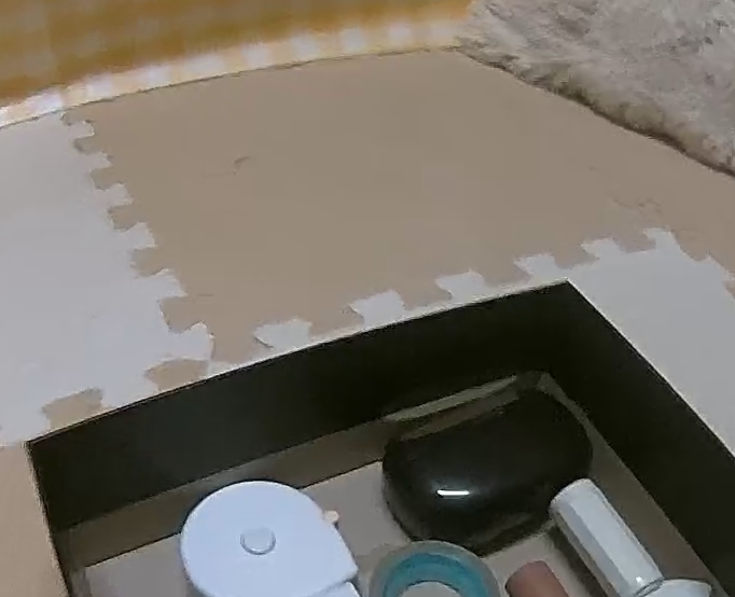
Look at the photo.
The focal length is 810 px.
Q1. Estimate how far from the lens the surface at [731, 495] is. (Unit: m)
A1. about 0.235 metres

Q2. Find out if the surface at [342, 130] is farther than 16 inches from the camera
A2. yep

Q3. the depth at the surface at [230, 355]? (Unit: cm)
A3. about 35.1 centimetres

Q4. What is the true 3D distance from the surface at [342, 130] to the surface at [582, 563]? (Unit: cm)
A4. about 33.5 centimetres

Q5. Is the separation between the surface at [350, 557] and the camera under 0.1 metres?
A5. nope

